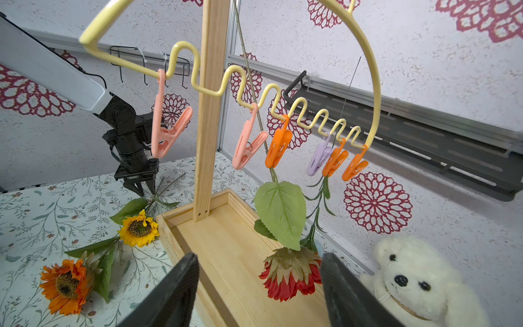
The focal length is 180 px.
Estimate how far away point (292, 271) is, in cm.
22.3
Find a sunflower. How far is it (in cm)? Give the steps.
Position in the image: (139, 232)
Edges: (127, 217), (148, 243)
Apparent size = √((148 − 127)² + (243 − 217)²) = 33 px
Actual size ≈ 7.9 cm
Distance from the camera = focal length × actual size ÷ apparent size = 180 × 7.9 ÷ 33 = 43.1 cm
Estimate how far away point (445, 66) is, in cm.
38.5
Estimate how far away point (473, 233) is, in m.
0.404
